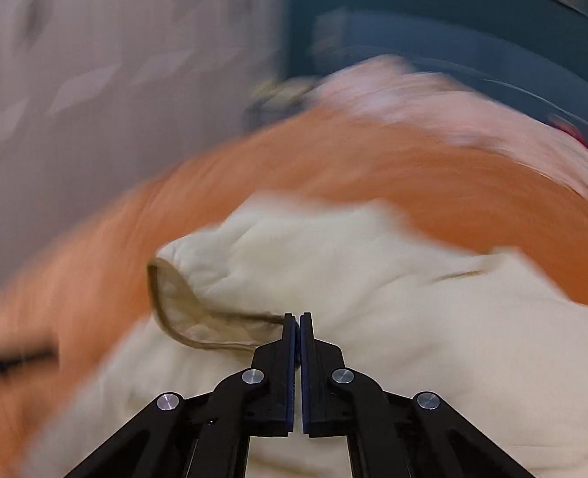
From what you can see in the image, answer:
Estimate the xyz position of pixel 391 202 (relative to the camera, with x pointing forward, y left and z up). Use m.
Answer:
(0.469, -0.175, 0.067)

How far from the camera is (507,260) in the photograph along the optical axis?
28.0cm

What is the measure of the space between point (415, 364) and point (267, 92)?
1803 millimetres

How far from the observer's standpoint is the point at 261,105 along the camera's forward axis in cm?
157.9

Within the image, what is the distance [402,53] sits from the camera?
1167 millimetres

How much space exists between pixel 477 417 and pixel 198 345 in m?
0.239

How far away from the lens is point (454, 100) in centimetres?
93.1

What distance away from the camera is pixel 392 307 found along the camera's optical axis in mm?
247

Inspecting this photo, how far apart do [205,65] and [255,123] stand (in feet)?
1.774

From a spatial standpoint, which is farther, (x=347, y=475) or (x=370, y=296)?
(x=370, y=296)

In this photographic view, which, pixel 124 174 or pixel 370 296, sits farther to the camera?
pixel 124 174

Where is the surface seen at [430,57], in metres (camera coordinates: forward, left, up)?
(1.109, -0.729, 1.001)

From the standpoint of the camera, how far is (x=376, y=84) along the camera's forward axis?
3.418 feet

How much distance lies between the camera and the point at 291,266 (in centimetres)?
29.0

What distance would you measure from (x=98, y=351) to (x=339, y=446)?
0.253 meters

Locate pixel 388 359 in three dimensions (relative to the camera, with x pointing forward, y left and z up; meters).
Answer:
(0.200, -0.078, -0.098)

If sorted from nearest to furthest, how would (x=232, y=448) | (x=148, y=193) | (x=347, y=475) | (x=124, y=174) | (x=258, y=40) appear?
(x=232, y=448) → (x=347, y=475) → (x=148, y=193) → (x=124, y=174) → (x=258, y=40)

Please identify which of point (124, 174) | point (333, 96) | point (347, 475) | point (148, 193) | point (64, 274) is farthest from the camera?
point (333, 96)

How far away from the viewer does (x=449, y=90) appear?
3.236 feet

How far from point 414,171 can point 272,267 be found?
0.488m

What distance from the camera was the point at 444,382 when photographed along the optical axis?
174 millimetres

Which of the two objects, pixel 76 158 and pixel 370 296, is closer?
pixel 370 296

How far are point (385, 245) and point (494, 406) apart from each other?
230mm
